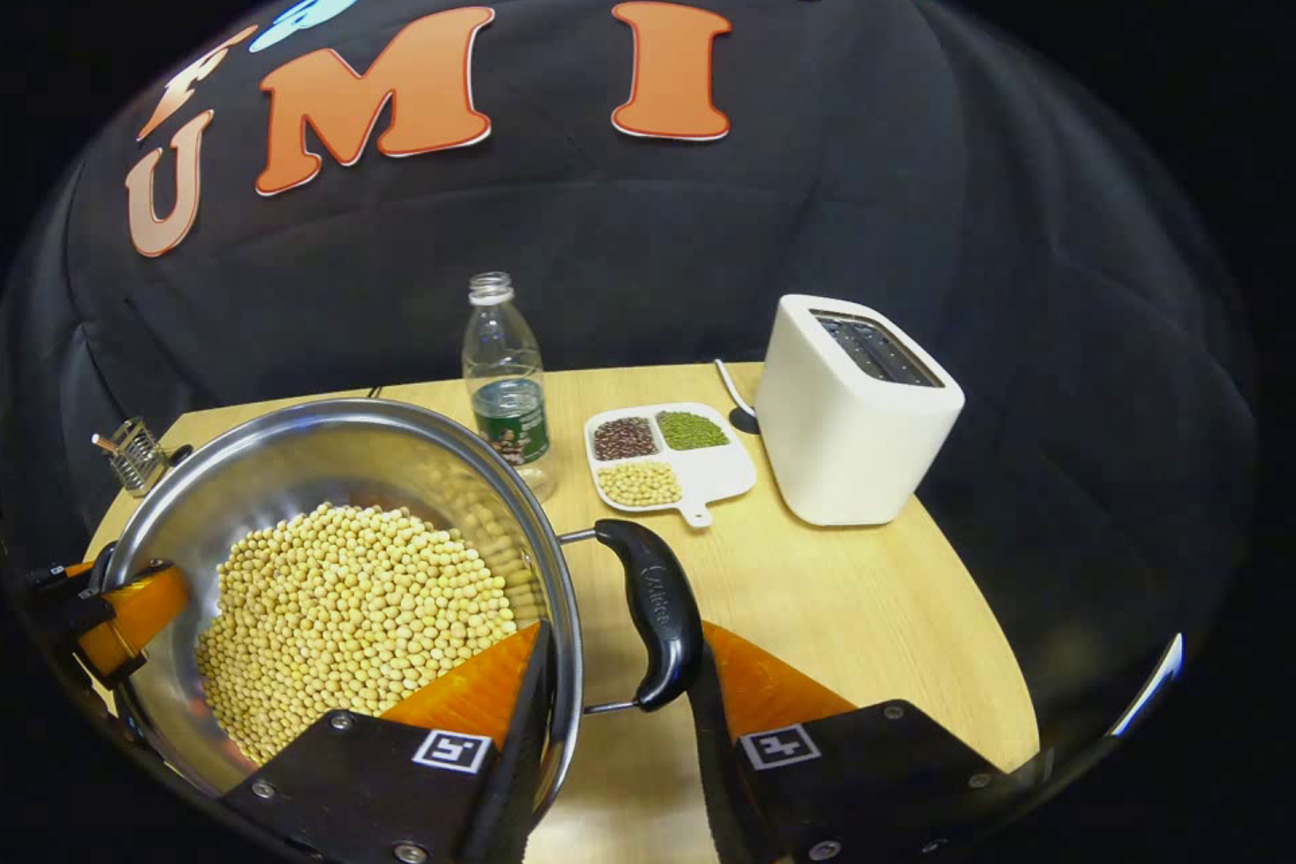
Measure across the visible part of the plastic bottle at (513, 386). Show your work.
Physical size ≈ 5.0 cm
Endpoints: (470, 391), (541, 383)
Size in the image = √((541 - 470)² + (391 - 383)²) = 71 px
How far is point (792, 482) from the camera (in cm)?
33.7
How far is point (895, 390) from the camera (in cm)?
24.5
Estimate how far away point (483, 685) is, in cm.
9.0
